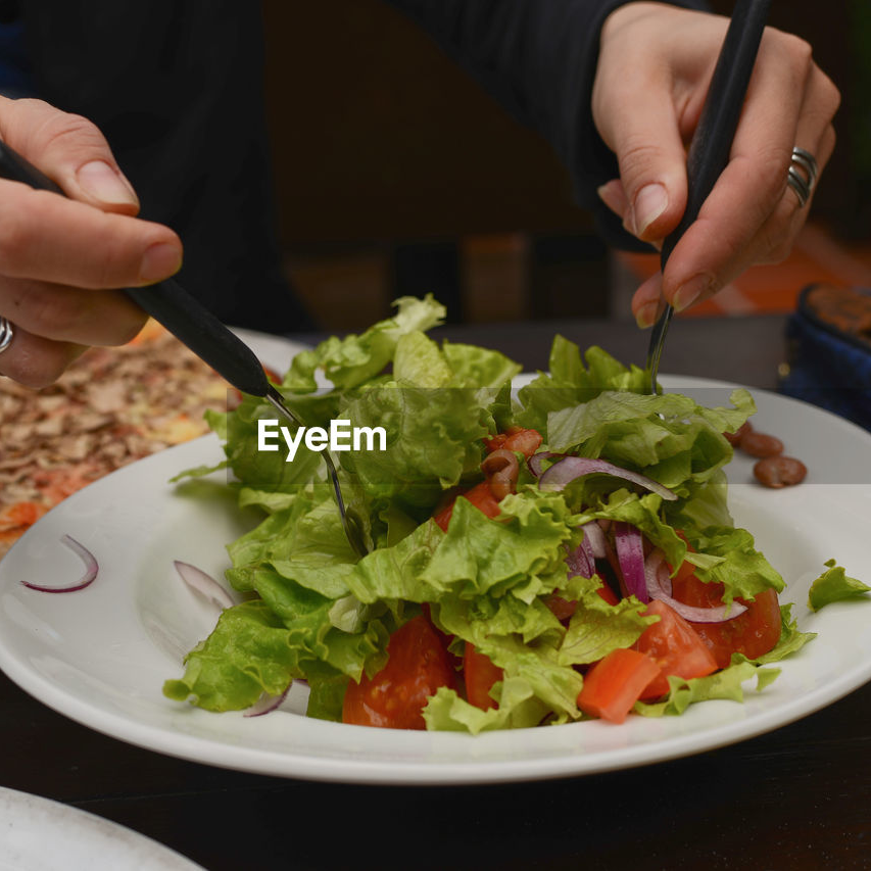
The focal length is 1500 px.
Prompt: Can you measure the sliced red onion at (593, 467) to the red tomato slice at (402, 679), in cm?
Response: 8.5 centimetres

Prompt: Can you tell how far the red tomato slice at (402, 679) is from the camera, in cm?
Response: 41.8 centimetres

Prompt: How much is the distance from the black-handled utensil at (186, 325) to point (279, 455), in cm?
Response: 12.4 centimetres

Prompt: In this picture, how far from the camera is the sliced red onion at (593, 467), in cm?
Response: 44.3 centimetres

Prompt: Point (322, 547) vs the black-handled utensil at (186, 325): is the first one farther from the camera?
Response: Yes

